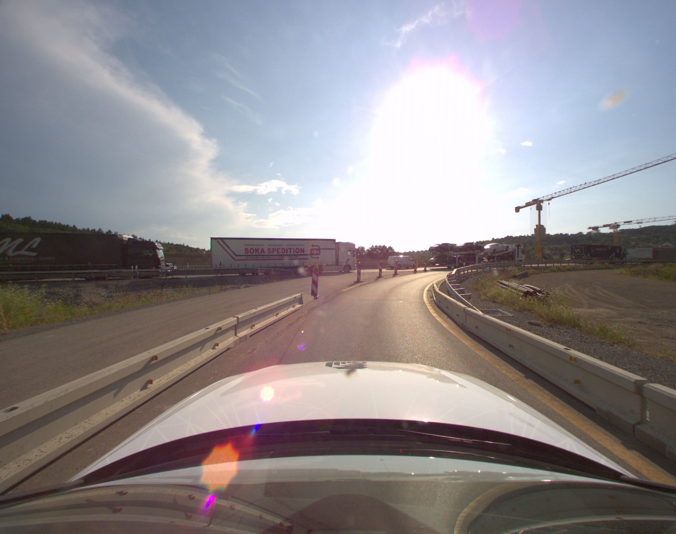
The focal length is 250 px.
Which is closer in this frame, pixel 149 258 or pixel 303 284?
pixel 303 284

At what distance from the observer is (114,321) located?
6.52m

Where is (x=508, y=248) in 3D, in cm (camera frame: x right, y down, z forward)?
(2843, -294, 4330)

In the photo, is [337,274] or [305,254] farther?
[305,254]

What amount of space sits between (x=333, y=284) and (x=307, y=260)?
489 inches

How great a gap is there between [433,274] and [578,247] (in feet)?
157

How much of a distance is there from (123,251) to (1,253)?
298 inches

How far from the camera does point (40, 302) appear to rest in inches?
318

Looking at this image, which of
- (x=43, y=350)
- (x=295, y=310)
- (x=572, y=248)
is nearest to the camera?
(x=43, y=350)

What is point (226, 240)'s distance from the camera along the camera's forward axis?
86.0 feet

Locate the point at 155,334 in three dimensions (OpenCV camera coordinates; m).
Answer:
(-4.03, 1.46, 5.45)

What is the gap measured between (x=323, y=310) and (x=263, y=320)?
102 inches

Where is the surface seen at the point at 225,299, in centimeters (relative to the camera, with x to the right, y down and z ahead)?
(-476, 139, 1027)

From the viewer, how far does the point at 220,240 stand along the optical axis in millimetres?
26060

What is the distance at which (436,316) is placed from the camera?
7639mm

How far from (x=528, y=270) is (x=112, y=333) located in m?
38.7

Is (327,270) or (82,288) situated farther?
(327,270)

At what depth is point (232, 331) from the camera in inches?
189

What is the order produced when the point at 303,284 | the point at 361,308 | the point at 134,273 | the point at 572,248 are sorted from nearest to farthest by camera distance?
the point at 361,308, the point at 303,284, the point at 134,273, the point at 572,248

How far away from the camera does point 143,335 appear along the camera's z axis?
531 centimetres

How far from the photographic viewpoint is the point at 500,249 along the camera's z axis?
139 ft

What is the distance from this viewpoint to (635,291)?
55.2ft

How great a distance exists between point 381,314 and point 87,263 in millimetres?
27224
